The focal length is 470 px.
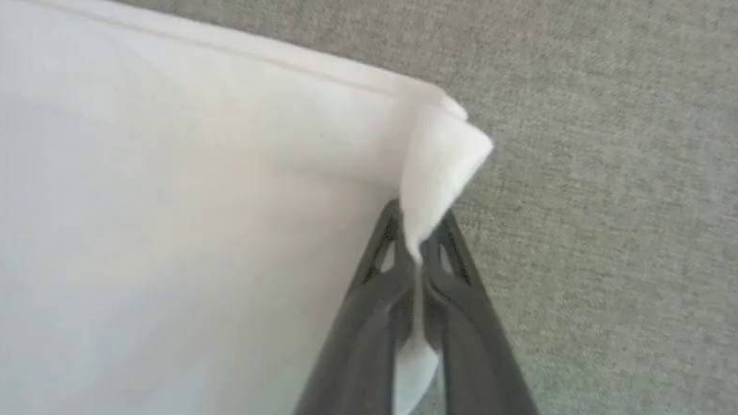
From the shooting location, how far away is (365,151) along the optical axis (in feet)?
0.33

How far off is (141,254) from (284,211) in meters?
0.03

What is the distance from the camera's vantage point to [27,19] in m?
0.10

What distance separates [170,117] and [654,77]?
10.7 centimetres

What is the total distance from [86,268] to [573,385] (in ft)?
0.37

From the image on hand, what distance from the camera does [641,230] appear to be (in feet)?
0.33

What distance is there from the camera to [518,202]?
101 millimetres

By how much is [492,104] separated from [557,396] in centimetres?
6.8

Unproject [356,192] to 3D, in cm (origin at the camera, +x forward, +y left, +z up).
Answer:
(10.3, 0.3, 0.3)

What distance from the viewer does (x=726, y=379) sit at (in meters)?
0.10

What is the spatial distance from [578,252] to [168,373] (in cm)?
9.5

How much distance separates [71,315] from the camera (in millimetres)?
108

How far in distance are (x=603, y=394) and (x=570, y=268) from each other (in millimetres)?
31

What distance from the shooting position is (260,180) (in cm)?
10.4

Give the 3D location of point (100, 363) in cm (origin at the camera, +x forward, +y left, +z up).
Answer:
(10.8, 5.9, -3.4)

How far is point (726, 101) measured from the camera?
0.10 meters

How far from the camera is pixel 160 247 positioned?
106mm

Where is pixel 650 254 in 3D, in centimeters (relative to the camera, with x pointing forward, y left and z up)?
(10.1, -6.3, -1.1)
